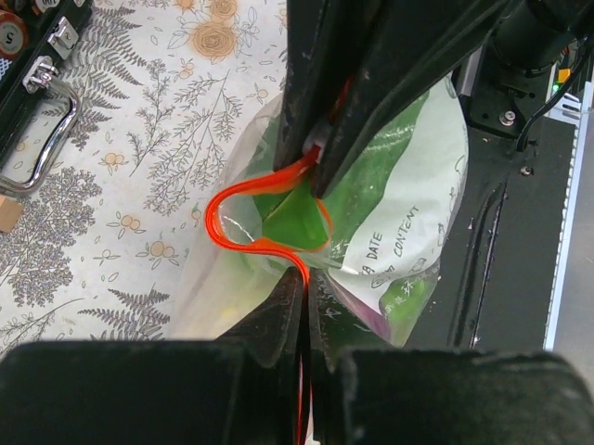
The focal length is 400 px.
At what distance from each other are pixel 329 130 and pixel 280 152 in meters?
0.02

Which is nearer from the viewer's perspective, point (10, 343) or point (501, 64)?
point (10, 343)

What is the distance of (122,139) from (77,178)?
51mm

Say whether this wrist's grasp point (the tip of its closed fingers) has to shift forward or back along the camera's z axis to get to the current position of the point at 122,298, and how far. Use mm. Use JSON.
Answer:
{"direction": "forward", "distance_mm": 175}

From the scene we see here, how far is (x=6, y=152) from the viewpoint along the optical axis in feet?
1.16

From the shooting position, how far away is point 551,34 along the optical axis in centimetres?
33.4

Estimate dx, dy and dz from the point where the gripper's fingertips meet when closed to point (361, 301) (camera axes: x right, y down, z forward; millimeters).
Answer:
(25, 14, 25)

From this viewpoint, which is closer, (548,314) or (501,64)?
(548,314)

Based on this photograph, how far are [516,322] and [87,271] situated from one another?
35.8 centimetres

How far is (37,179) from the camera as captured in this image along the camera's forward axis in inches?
13.44

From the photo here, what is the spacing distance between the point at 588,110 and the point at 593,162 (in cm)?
5.7

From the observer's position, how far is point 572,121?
0.38 metres

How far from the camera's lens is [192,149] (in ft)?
1.19

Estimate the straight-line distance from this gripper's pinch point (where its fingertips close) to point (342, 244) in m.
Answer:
0.02

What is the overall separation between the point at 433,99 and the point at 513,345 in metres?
0.25

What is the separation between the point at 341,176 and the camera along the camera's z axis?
0.12 meters

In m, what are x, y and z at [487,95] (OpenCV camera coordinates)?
(0.184, -0.122, 0.377)

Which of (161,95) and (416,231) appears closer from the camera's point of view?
(416,231)

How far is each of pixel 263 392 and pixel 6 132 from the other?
1.270 ft

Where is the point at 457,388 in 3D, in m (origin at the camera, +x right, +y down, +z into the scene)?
(0.013, 0.013, 0.031)

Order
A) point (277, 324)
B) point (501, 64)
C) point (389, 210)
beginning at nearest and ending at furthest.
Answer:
point (277, 324), point (389, 210), point (501, 64)

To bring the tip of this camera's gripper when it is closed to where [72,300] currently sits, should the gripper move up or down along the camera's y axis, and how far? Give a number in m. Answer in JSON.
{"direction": "down", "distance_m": 0.042}

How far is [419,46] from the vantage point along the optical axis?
0.287ft

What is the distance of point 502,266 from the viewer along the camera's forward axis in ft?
1.11

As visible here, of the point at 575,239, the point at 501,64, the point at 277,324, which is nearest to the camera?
the point at 277,324

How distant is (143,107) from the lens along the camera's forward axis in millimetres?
372

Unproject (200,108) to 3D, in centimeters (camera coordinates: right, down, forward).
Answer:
(-8.9, -10.6, 37.4)
